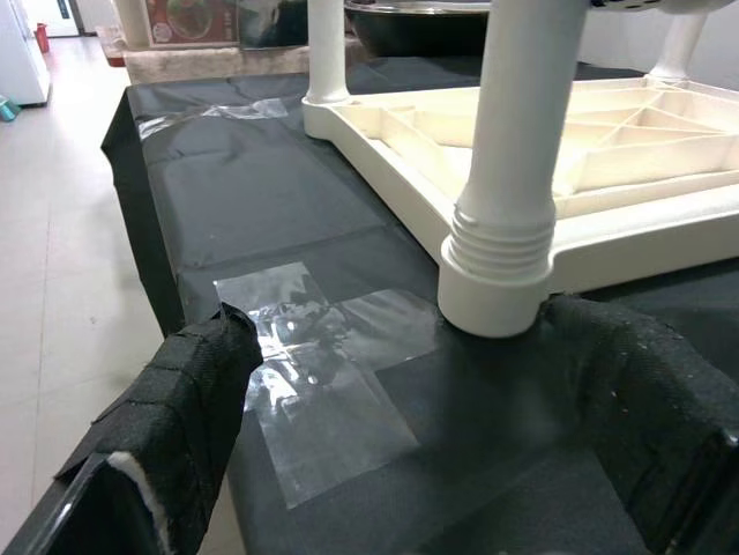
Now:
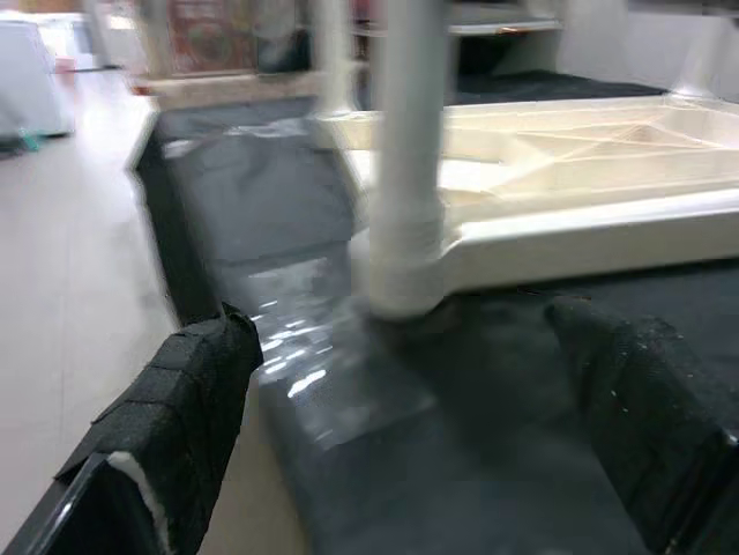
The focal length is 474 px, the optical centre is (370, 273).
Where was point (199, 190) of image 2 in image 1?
[171, 176]
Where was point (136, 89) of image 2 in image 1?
[111, 60]
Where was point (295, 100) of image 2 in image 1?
[278, 78]
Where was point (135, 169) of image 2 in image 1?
[110, 147]
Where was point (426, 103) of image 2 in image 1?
moved
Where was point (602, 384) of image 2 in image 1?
on the gripper
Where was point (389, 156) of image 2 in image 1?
moved
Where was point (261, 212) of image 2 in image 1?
[237, 203]
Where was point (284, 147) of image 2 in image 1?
[265, 130]
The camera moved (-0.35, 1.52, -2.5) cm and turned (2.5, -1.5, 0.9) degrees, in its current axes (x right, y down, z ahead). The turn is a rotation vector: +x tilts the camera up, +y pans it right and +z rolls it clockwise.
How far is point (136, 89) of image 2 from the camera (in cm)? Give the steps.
Same point in image 1: (111, 60)
Lens distortion: small
With the camera's turn undone = (111, 60) rotated by (-2.5, 1.5, -0.9) degrees = (128, 91)
Parallax in x = 128 - 136 = -8 px, too small to triangulate
Depth by eye: about 104.0 cm
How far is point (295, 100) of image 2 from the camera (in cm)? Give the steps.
Same point in image 1: (278, 78)
Lens distortion: small
With the camera's turn undone = (278, 78) rotated by (-2.5, 1.5, -0.9) degrees = (289, 104)
Parallax in x = 289 - 295 = -6 px, too small to triangulate
Depth by eye: about 81.1 cm
